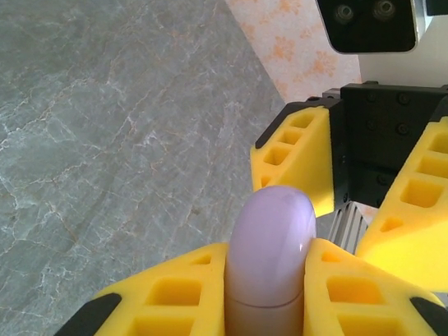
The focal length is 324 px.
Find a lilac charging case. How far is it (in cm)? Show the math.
Position in the image: (271, 221)
Edge pixels: (227, 256), (303, 268)
Size in pixels = √((303 - 227)² + (268 - 256)²) = 77 px
True size ≈ 1.8 cm
Depth = focal length · true size / size in pixels = 324 · 1.8 / 77 = 7.6 cm
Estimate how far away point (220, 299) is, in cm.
6.3
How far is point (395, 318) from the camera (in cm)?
5.6
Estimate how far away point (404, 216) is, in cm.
9.8
